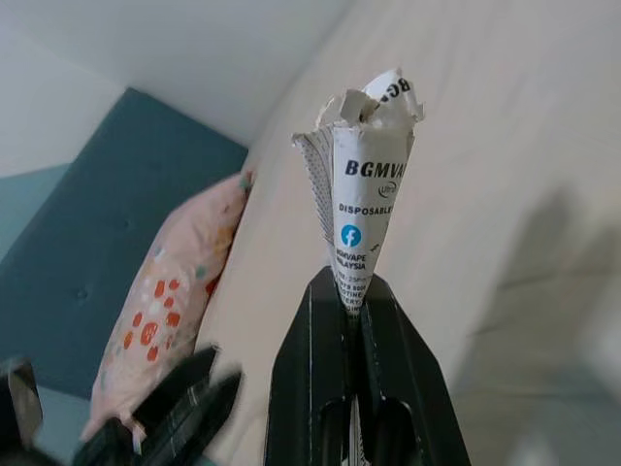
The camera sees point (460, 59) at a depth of 33.2 centimetres.
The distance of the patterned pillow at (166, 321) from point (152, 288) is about 11.2 centimetres.
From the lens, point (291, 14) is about 91.7 centimetres away.
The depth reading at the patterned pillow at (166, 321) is 87.0 centimetres.
